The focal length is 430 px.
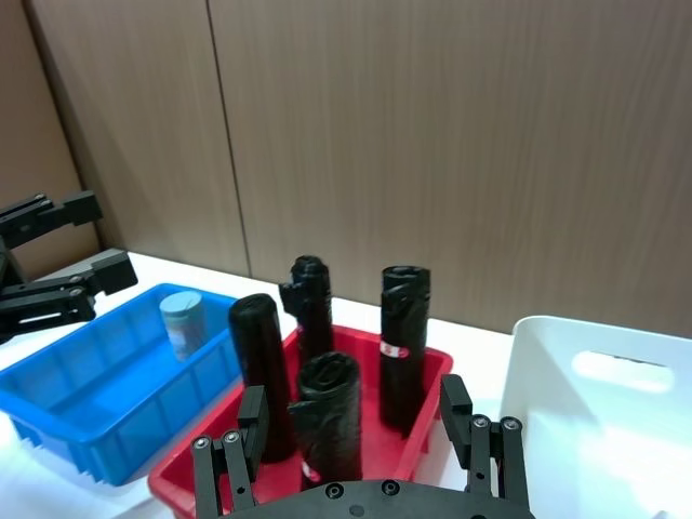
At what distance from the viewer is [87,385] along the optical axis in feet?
1.66

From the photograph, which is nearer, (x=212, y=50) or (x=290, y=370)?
(x=290, y=370)

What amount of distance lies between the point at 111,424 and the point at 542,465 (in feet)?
1.26

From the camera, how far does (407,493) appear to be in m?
0.11

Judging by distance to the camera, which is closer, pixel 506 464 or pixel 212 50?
pixel 506 464

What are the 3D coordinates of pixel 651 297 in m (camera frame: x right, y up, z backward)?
(0.345, -0.042, -0.474)

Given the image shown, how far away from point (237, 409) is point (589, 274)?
1.368 ft

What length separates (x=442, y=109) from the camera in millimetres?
496

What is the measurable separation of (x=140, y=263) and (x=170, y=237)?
92mm

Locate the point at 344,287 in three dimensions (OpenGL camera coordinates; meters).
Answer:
(0.000, -0.042, -0.670)

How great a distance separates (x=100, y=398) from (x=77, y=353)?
2.33 inches

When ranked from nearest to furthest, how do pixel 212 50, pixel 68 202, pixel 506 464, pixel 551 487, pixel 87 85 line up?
pixel 506 464 → pixel 68 202 → pixel 551 487 → pixel 212 50 → pixel 87 85

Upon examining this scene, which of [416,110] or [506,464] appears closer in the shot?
[506,464]

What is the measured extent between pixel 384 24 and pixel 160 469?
0.50 meters

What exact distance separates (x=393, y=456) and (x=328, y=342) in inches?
5.03

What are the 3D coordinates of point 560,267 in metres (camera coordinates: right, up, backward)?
(0.259, -0.009, -0.507)

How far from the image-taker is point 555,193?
1.561 ft

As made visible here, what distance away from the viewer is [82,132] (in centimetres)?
79.3

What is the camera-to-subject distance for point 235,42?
0.58 metres

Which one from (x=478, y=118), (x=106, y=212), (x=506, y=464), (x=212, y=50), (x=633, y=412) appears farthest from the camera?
(x=106, y=212)

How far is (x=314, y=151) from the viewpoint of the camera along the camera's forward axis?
0.60m

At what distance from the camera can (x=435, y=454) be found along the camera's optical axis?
405 millimetres

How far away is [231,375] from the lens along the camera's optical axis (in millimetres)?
508
